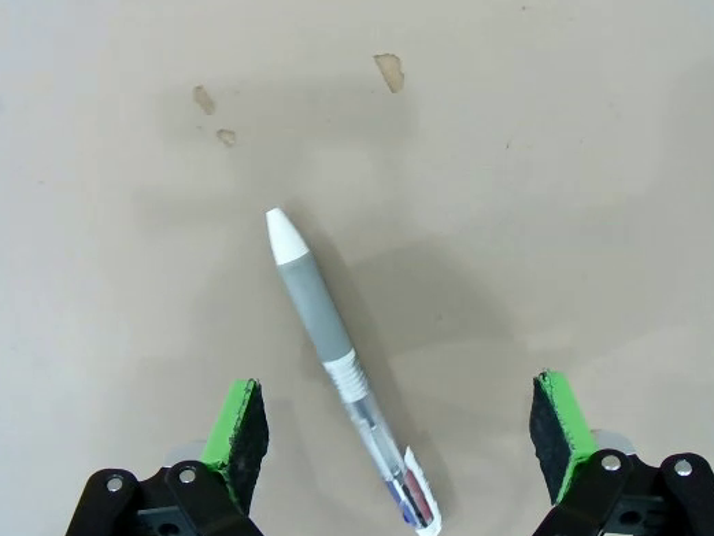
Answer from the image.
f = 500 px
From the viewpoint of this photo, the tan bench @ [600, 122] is 13.9 cm away.
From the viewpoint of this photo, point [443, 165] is 14.6 cm away.
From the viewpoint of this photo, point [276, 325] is 16.2 cm away.
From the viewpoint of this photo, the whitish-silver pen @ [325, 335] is 15.3 cm away.
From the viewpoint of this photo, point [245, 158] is 14.8 cm away.
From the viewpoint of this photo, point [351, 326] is 16.0 cm away.
